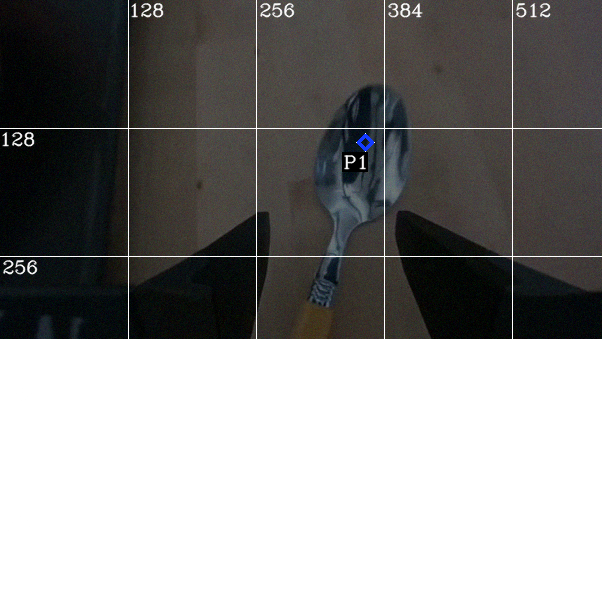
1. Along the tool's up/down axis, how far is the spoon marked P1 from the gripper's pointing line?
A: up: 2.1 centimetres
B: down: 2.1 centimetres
A
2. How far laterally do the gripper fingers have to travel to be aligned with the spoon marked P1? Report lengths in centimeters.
right: 1.7 centimetres
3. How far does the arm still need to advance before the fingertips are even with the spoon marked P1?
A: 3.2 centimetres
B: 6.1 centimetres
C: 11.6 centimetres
A
